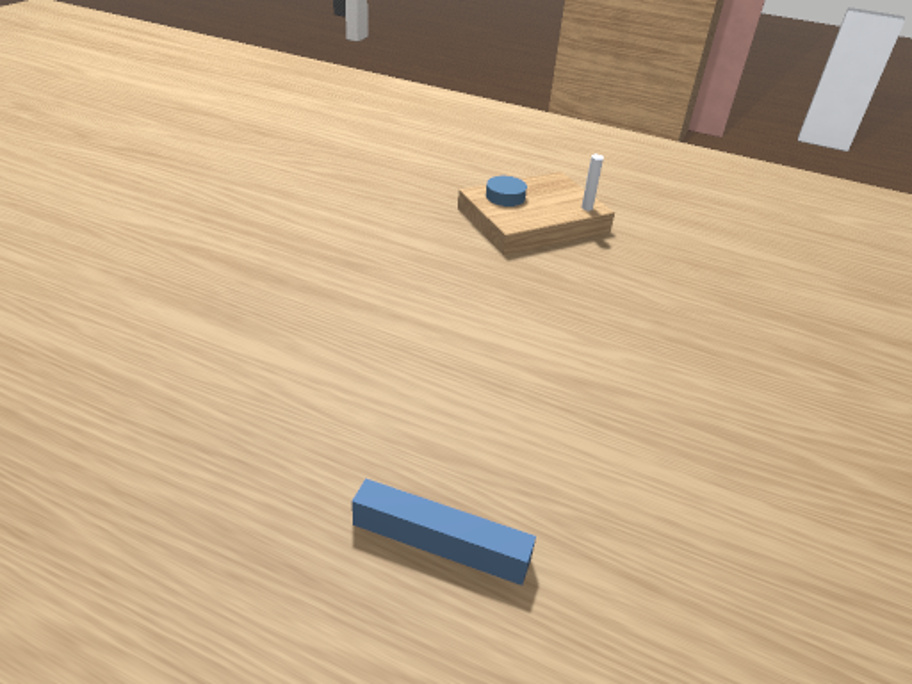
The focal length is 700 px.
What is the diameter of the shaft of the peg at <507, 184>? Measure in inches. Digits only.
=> 1.0
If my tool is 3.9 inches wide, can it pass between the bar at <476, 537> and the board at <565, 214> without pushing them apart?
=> Yes
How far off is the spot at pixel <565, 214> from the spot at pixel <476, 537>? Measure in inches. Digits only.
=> 9.8
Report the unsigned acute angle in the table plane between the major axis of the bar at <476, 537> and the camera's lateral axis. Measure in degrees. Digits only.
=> 20
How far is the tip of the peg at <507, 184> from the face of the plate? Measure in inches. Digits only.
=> 0.3
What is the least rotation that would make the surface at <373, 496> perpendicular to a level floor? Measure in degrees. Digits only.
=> 89
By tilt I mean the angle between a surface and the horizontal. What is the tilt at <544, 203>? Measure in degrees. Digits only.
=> 0
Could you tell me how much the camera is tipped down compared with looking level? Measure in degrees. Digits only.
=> 39
